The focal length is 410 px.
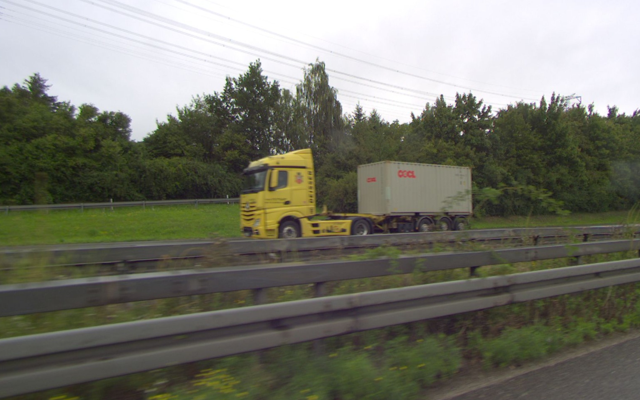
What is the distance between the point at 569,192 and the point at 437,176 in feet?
107

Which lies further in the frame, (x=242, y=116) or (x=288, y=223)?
(x=242, y=116)

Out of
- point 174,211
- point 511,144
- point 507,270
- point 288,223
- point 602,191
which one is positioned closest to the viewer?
point 507,270

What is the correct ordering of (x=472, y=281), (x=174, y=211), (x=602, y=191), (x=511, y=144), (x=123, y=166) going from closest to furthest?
(x=472, y=281), (x=174, y=211), (x=123, y=166), (x=511, y=144), (x=602, y=191)

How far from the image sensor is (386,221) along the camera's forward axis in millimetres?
19900

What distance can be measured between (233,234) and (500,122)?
35.9m

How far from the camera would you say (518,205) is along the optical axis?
4319cm

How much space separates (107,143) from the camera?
38767 millimetres

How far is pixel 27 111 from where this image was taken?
37.0m

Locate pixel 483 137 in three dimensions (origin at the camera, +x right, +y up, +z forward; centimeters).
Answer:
(1671, 619, 4184)

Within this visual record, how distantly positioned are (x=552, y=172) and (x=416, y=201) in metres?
31.7

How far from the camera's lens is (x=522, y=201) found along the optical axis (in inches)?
1712

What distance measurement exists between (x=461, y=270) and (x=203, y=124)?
47.4m

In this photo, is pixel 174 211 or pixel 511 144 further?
pixel 511 144

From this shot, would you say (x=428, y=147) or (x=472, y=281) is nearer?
(x=472, y=281)

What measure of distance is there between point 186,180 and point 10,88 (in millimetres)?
17843

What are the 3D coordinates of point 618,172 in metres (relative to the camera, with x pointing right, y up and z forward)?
(38.29, 3.37, 52.57)

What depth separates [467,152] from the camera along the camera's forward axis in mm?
38828

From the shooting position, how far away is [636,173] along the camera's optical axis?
55243mm

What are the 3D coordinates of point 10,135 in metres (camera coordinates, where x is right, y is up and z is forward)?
(-25.98, 5.20, 34.60)

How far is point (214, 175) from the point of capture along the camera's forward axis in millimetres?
44200

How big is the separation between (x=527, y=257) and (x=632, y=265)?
229 centimetres

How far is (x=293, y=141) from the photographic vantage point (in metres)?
53.1
